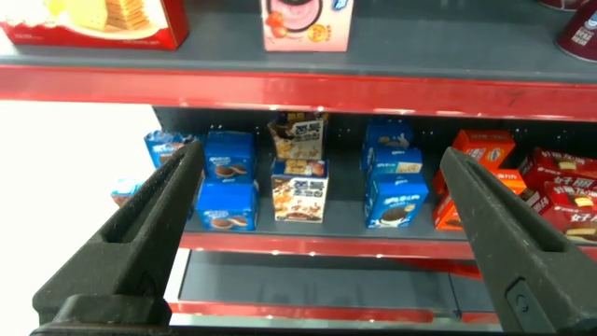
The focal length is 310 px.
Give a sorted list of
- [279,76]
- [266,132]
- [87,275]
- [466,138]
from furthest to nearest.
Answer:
[266,132] > [466,138] > [279,76] > [87,275]

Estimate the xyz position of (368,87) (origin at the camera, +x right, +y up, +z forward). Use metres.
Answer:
(0.074, 0.089, 0.319)

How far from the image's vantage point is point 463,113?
33.5 centimetres

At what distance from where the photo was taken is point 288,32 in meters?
0.332

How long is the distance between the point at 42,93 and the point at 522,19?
62.4 centimetres

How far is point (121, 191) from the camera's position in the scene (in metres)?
0.610

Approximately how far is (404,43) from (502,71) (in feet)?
0.365

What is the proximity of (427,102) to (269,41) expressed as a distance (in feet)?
0.614

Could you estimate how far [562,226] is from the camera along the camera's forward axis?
2.012ft

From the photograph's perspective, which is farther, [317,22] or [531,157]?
[531,157]

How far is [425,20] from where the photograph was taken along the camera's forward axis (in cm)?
41.0

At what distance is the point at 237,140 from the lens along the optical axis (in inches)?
27.38

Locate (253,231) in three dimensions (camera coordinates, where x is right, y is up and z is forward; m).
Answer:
(-0.097, -0.129, 0.658)

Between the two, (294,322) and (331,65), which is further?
(294,322)

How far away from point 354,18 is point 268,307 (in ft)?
2.796

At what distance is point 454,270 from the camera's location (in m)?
1.017

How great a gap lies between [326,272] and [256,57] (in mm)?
828

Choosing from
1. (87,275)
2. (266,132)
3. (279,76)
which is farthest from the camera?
(266,132)

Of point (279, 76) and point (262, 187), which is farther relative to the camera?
point (262, 187)

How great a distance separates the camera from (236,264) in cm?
101.0

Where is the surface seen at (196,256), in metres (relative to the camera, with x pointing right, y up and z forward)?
(-0.338, -0.279, 1.007)

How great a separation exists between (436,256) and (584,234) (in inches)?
11.57

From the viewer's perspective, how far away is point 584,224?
1.992ft
